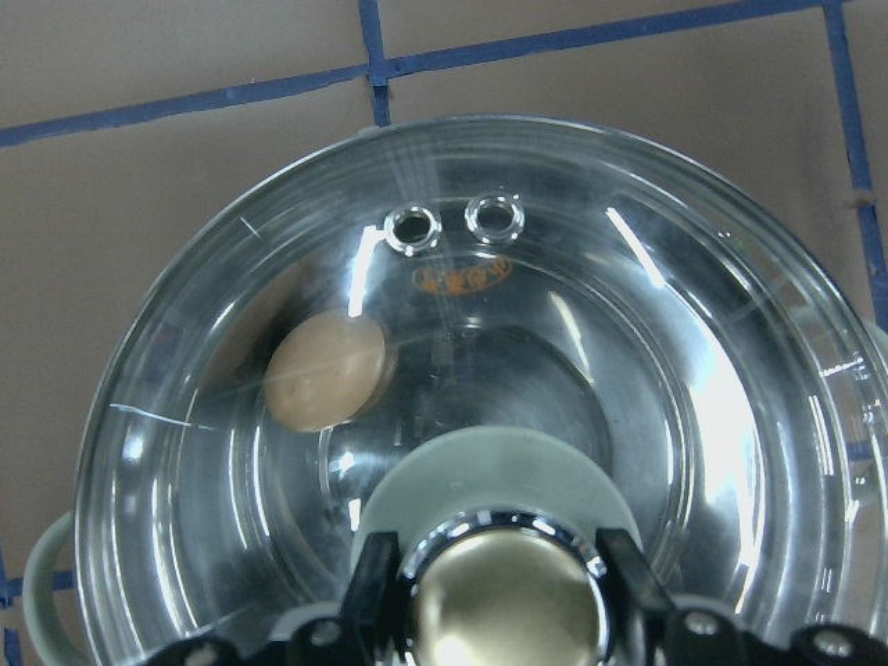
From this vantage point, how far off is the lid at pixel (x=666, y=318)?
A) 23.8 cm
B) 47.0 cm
A
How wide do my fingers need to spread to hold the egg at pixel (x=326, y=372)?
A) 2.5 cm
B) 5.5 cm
B
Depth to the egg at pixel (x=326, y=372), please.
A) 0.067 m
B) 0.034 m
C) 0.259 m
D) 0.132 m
C
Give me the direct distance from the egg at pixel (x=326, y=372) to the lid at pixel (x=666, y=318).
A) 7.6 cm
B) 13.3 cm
B
